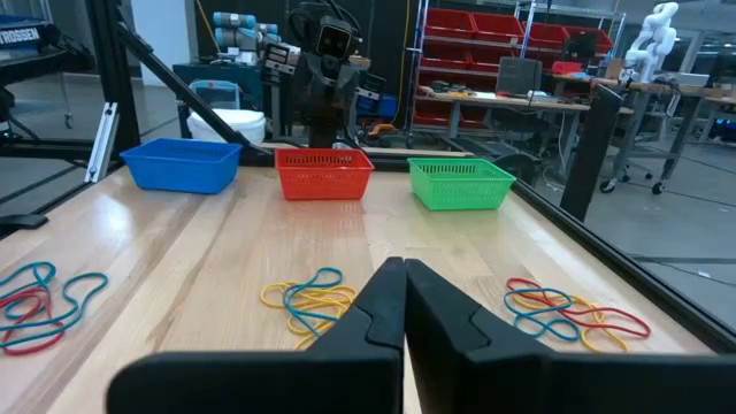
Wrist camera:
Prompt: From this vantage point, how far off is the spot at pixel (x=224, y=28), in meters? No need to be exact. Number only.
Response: 2.55

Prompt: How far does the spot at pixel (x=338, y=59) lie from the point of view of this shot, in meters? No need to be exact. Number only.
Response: 0.55

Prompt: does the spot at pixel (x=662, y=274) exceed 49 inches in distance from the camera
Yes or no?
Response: yes

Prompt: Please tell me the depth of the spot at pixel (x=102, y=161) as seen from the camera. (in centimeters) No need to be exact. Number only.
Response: 61

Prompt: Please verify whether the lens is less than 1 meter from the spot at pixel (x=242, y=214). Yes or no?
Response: yes

